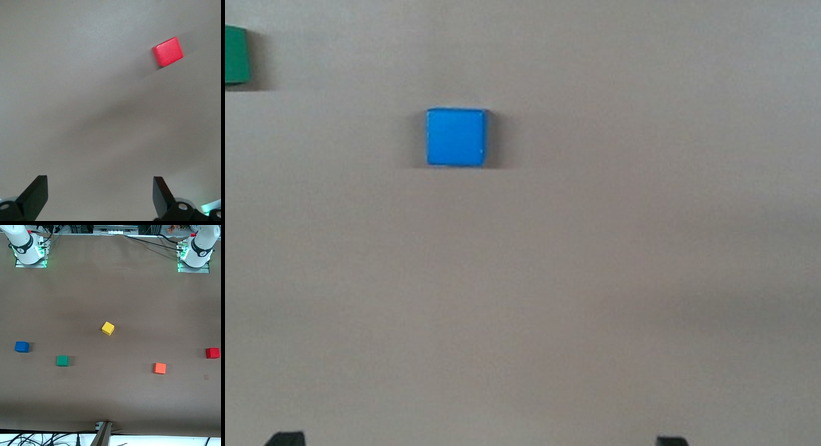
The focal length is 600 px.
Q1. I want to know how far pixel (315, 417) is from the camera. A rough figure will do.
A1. About 65 centimeters.

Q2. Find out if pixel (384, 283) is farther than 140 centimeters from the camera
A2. No.

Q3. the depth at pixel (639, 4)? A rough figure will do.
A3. About 54 centimeters.

